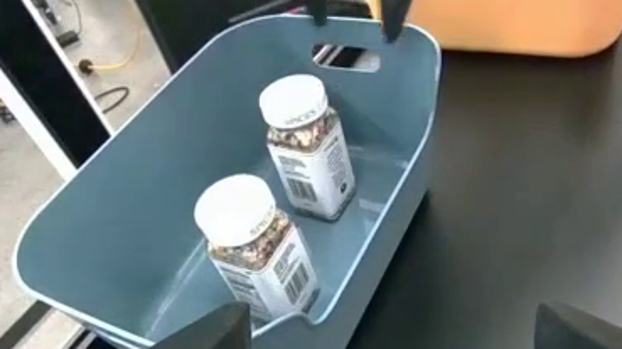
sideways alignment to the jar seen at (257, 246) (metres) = 0.062 to the left
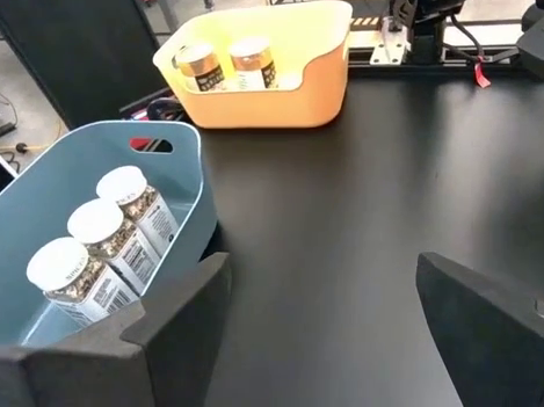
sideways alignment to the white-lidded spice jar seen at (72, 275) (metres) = 0.191 to the left
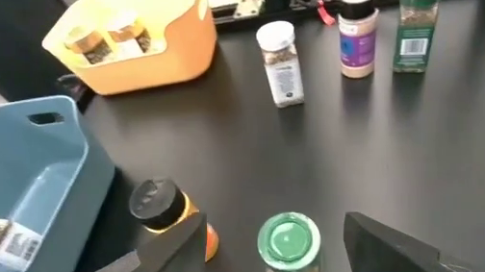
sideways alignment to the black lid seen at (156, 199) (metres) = 0.090 to the left
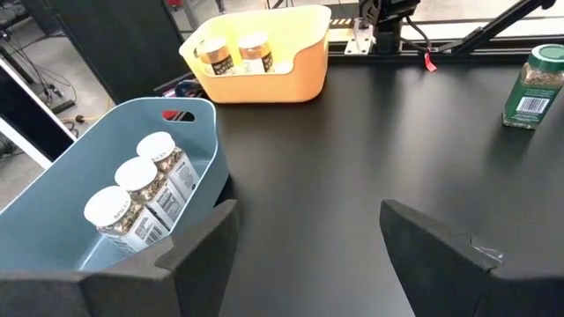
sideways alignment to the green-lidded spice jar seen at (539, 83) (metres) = 0.319 to the right
